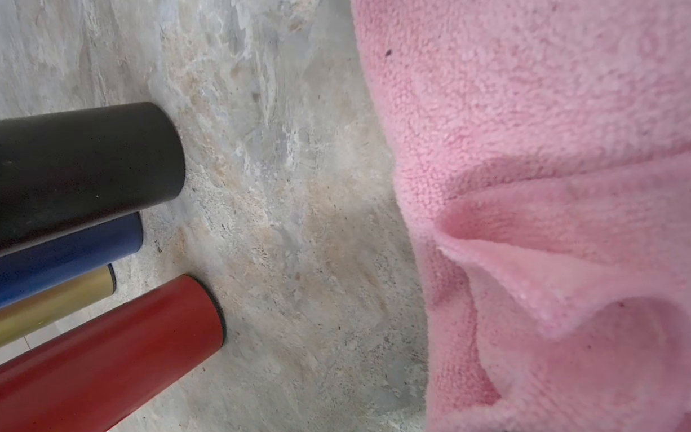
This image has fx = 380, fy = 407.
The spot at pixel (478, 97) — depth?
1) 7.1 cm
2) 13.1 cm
2
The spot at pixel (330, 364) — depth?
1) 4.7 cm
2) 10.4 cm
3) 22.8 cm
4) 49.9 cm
3
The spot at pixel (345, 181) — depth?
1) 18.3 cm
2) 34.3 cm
1
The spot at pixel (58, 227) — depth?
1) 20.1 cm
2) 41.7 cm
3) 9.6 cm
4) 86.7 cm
1
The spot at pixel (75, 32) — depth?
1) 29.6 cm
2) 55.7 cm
1
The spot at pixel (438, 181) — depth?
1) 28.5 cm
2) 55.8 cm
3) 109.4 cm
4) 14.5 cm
4
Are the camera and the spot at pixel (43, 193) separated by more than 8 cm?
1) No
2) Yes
2
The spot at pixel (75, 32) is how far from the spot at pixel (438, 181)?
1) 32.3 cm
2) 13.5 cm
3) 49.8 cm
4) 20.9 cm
1
